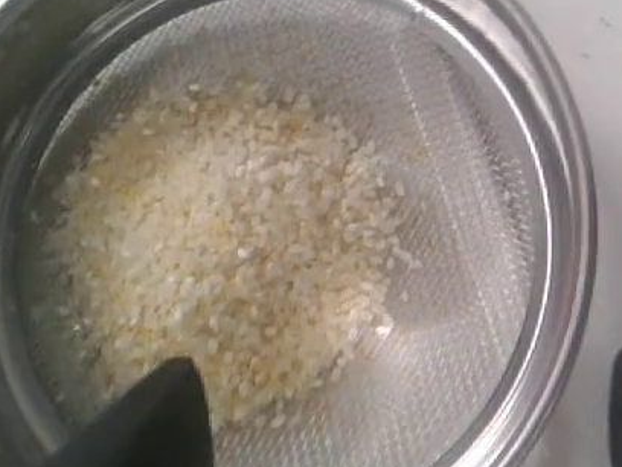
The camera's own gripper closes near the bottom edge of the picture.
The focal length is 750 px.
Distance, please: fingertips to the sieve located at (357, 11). about 0.196 m
